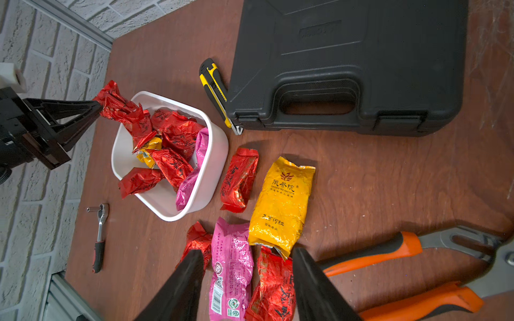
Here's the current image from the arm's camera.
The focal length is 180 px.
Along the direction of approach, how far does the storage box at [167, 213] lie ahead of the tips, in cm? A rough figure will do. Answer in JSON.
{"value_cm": 15}
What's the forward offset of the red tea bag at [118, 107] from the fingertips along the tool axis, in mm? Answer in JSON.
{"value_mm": 253}
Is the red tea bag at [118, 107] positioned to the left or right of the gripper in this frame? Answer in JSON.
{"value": "left"}
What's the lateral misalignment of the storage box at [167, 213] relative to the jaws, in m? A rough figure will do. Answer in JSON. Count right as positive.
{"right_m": -0.13}
